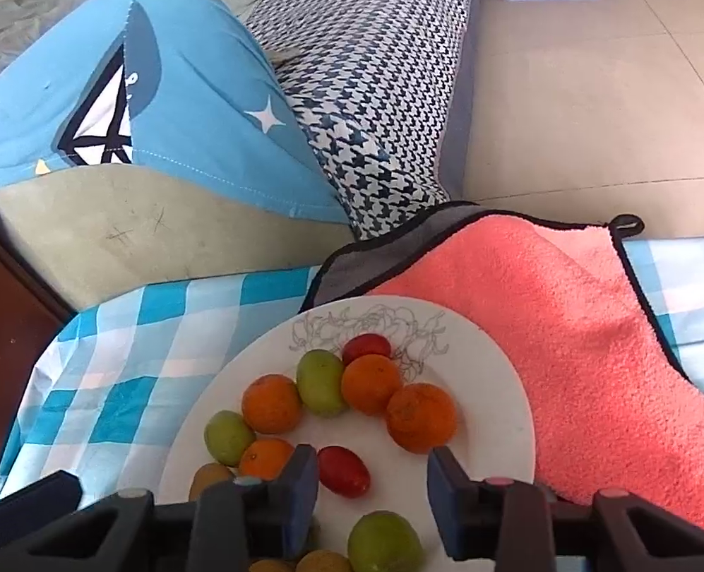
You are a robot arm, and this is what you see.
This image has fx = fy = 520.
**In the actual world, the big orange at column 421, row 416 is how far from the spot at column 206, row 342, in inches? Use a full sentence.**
A string stretched from the big orange at column 421, row 416 to the spot at column 206, row 342 would measure 8.1 inches.

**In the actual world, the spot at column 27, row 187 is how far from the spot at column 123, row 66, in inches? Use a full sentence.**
A string stretched from the spot at column 27, row 187 to the spot at column 123, row 66 would measure 6.7 inches.

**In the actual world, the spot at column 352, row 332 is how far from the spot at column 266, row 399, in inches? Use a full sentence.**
A string stretched from the spot at column 352, row 332 to the spot at column 266, row 399 would measure 2.5 inches.

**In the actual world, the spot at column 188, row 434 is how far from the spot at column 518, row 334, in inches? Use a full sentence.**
A string stretched from the spot at column 188, row 434 to the spot at column 518, row 334 would measure 7.7 inches.

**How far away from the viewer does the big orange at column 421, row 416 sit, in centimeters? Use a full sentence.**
The z-distance from the camera to the big orange at column 421, row 416 is 22.0 centimeters.

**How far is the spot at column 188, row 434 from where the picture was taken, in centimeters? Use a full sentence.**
Relative to the camera, the spot at column 188, row 434 sits at a depth of 29.3 centimeters.

